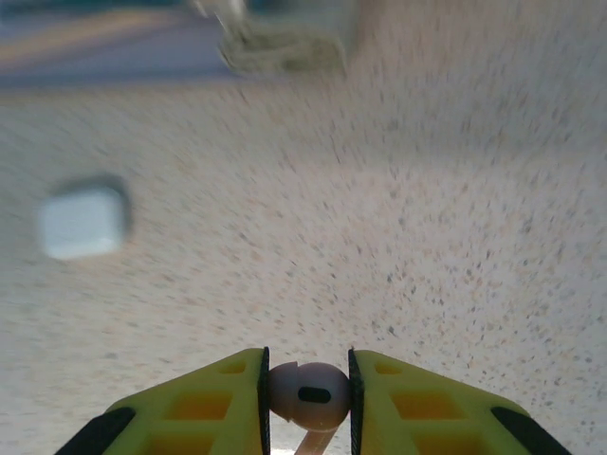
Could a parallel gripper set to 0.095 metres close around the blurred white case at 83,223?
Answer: yes
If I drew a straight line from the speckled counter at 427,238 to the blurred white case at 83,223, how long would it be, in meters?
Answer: 0.220
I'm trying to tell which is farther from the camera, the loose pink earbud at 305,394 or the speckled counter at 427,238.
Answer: speckled counter
